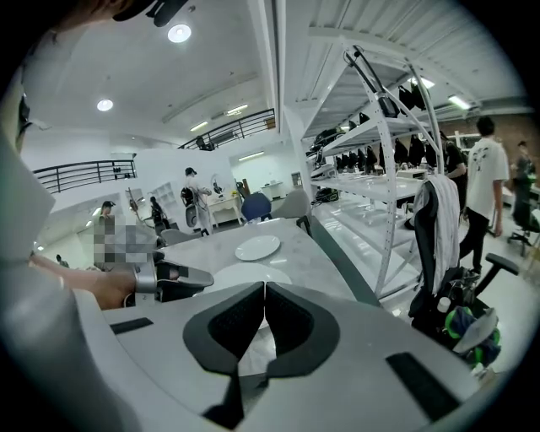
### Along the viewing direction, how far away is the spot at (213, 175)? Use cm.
The depth is 354.9 centimeters.

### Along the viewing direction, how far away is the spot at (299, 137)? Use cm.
The depth is 218.6 centimeters.

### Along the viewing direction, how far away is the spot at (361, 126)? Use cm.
The depth is 57.1 centimeters.

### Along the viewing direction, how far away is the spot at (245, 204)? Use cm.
The depth is 187.7 centimeters.

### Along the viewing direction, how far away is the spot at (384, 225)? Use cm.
The depth is 88.9 centimeters.

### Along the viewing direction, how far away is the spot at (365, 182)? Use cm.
The depth is 99.7 centimeters.

